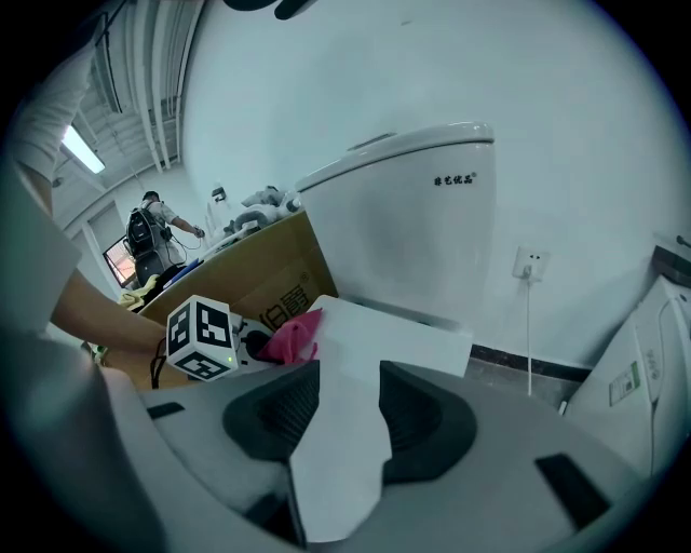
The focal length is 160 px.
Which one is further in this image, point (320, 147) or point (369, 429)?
point (320, 147)

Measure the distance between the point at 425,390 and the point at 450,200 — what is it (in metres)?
0.205

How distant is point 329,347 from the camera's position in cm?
30.7

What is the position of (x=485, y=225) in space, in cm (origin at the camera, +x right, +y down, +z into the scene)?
(17.1, -6.7, 16.0)

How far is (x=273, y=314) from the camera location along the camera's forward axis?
1.500 ft

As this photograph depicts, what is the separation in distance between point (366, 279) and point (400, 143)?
0.257 m

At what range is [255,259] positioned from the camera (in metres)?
0.394

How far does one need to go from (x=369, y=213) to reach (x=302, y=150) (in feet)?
1.598

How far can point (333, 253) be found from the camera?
0.383 meters

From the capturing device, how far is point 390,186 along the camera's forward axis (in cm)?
20.5

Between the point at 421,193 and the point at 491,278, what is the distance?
157 millimetres

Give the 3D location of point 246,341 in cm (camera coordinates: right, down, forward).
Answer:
(-16.3, 10.2, 23.4)

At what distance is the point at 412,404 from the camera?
2.68 inches

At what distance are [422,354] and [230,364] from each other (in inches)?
10.58

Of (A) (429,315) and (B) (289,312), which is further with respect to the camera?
(B) (289,312)

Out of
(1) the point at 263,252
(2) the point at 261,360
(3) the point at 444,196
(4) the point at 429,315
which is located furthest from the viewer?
(1) the point at 263,252

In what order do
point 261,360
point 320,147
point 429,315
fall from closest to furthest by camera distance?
point 261,360
point 429,315
point 320,147

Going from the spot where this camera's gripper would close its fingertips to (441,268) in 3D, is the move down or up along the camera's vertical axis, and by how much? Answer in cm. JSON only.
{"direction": "up", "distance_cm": 7.0}

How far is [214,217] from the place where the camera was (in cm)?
99.7

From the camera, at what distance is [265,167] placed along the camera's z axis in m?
0.682

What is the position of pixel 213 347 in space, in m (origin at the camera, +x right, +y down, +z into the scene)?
(-0.151, 0.077, 0.147)

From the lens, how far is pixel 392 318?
303mm

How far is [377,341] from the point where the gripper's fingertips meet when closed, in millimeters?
193

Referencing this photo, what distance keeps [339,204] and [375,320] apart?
0.231 m

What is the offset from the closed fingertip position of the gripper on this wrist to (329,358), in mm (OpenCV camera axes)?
(-24, 95, 183)

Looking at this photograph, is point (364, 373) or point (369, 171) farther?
point (364, 373)

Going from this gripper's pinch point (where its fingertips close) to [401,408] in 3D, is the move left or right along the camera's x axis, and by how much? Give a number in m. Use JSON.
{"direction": "right", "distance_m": 0.039}
